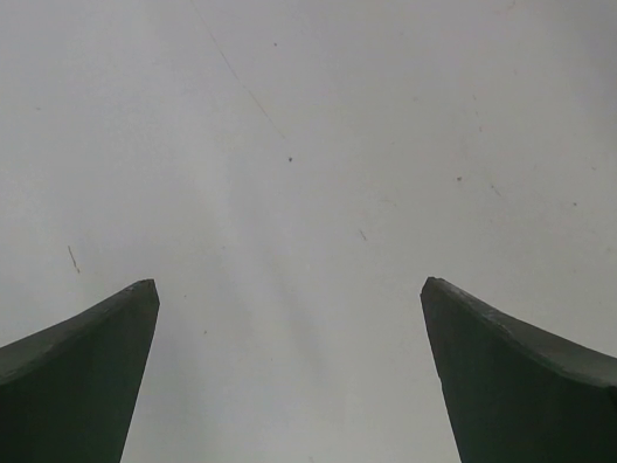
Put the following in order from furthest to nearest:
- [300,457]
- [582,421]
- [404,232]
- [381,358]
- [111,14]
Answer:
1. [111,14]
2. [404,232]
3. [381,358]
4. [300,457]
5. [582,421]

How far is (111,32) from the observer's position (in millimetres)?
421

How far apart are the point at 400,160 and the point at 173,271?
220 mm

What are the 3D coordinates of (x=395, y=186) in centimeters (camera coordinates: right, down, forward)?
(7.7, -4.0, 40.6)

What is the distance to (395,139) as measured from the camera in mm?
419

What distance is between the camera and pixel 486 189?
413 mm

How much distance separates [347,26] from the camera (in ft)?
1.470

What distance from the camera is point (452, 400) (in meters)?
0.126

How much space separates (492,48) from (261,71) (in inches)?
9.13

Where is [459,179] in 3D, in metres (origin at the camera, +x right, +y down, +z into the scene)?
(0.136, -0.047, 0.414)

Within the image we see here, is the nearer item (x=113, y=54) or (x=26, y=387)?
(x=26, y=387)

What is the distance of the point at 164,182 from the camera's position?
386 millimetres

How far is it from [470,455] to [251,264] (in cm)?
27.5

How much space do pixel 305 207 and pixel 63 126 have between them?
0.223 meters

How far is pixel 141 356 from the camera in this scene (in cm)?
13.6

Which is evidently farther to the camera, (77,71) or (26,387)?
(77,71)

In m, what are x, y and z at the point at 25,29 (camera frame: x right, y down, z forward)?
(-0.263, -0.187, 0.412)

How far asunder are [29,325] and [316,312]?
0.222 metres

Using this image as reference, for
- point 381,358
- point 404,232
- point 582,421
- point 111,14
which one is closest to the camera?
point 582,421

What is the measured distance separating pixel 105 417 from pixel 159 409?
25.2 centimetres

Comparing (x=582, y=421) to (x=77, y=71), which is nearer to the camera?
(x=582, y=421)

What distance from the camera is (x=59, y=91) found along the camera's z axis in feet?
1.307

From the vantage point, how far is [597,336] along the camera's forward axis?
385 millimetres
